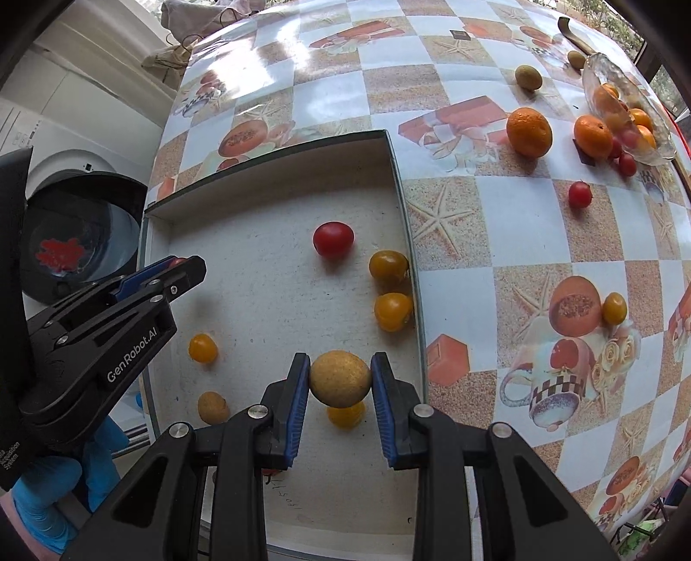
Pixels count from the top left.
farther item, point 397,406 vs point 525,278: Point 525,278
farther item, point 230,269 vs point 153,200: Point 153,200
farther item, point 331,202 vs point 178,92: Point 178,92
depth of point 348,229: 6 inches
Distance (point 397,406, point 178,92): 18 inches
